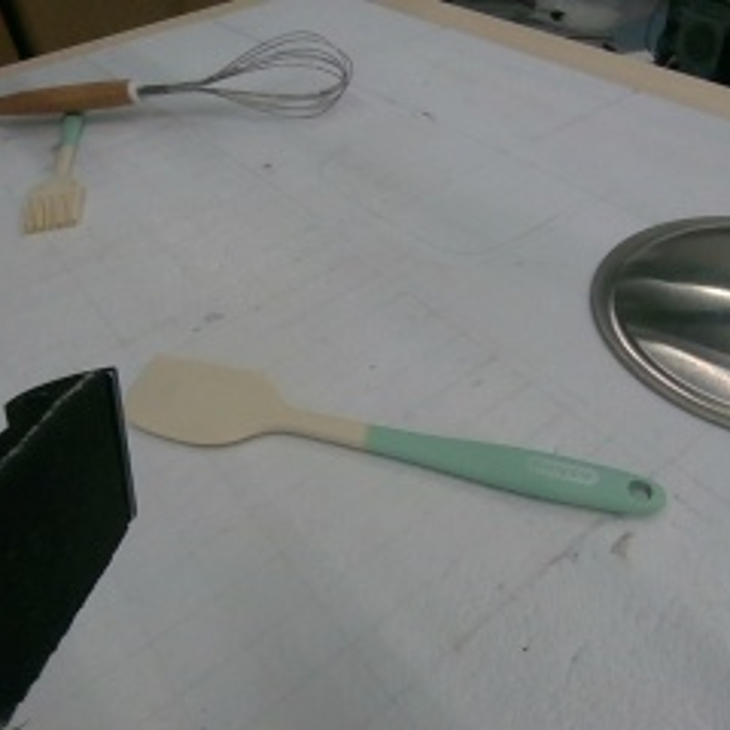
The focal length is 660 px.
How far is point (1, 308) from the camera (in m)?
0.328
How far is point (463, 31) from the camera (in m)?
0.562
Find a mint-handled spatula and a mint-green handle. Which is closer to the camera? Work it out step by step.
Mint-handled spatula: pixel (202, 403), depth ~ 27.1 cm
Mint-green handle: pixel (539, 476), depth ~ 22.7 cm
Depths: 22.7 < 27.1
Closer to the camera: mint-green handle
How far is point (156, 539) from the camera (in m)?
0.227
